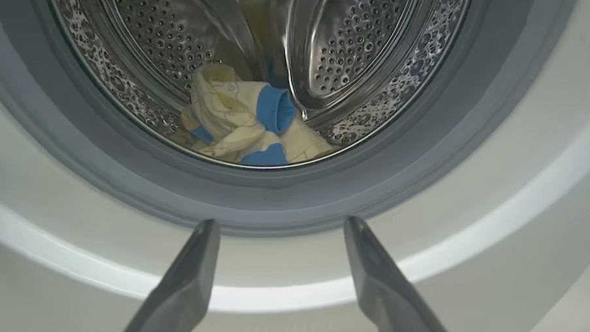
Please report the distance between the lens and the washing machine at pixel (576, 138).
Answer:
about 0.207 m
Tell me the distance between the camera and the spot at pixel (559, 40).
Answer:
about 0.175 m
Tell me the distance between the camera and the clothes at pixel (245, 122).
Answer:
about 0.350 m
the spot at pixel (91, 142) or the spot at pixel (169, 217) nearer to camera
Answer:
the spot at pixel (91, 142)
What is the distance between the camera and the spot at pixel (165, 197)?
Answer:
about 0.222 m
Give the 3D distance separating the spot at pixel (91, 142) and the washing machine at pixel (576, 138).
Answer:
about 0.311 m
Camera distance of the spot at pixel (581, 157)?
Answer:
about 0.213 m
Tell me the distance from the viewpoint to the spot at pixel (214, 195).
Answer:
about 0.226 m
